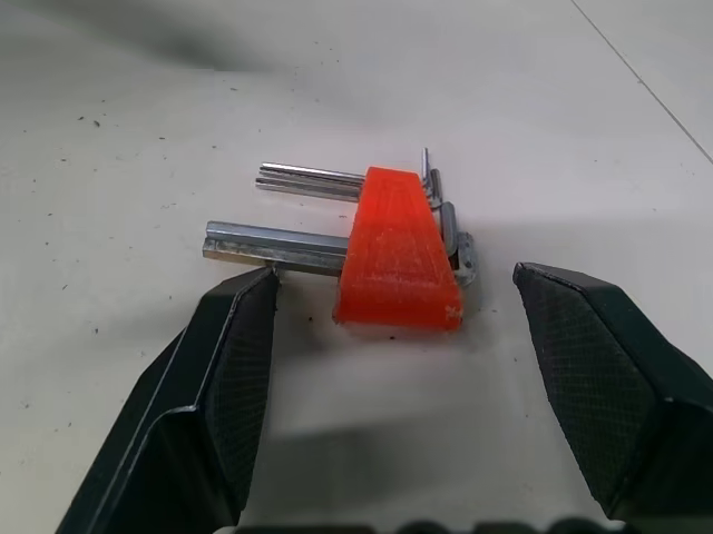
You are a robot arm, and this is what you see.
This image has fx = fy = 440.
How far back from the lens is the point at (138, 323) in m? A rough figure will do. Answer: ~0.10 meters
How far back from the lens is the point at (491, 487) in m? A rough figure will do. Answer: ~0.09 meters
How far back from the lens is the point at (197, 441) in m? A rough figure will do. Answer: ~0.06 meters
